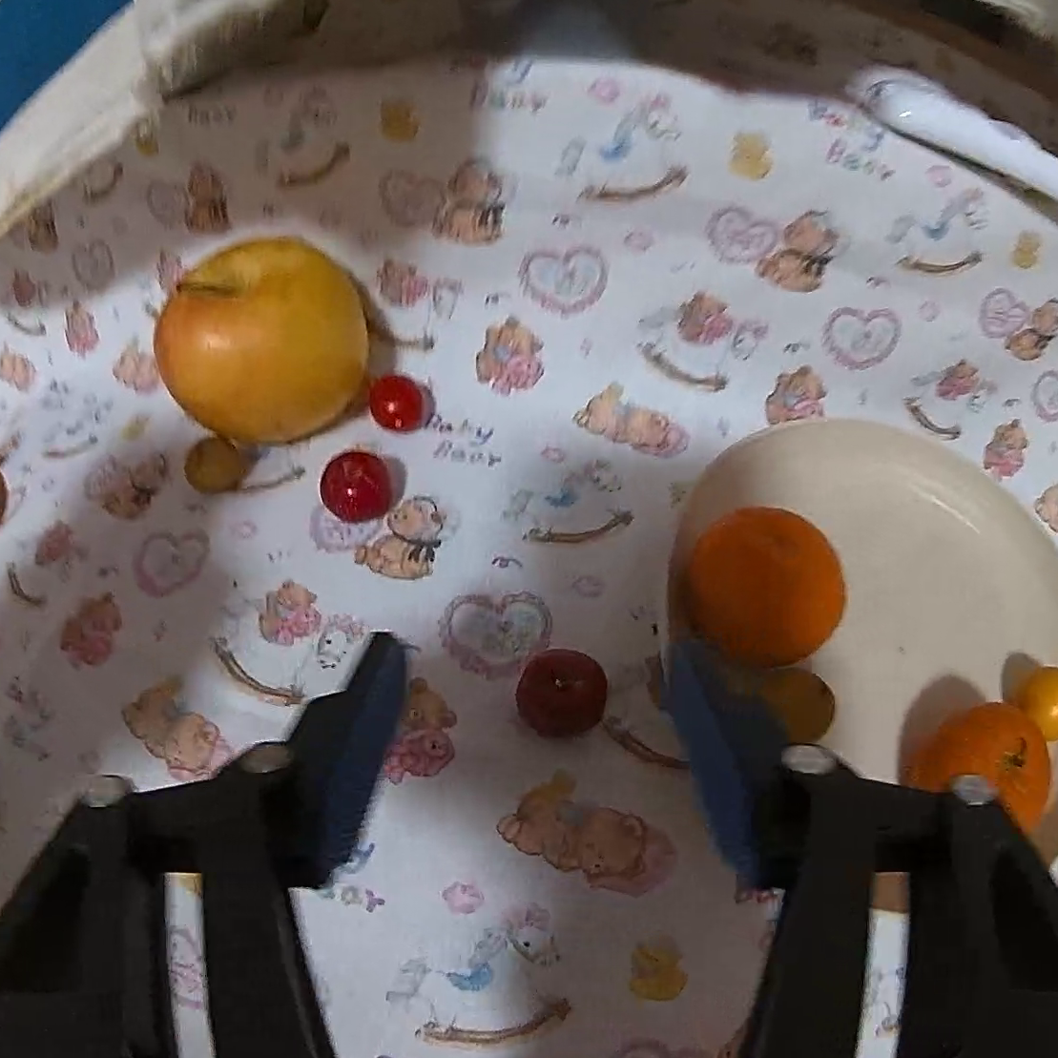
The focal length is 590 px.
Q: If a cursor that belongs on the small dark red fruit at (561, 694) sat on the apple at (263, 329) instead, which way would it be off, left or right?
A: Left
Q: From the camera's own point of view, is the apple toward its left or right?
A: Left
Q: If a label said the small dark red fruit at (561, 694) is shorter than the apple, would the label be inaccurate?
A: No
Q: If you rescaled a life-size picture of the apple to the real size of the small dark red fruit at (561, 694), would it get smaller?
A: Yes
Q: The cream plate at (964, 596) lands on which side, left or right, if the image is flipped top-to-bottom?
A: Right
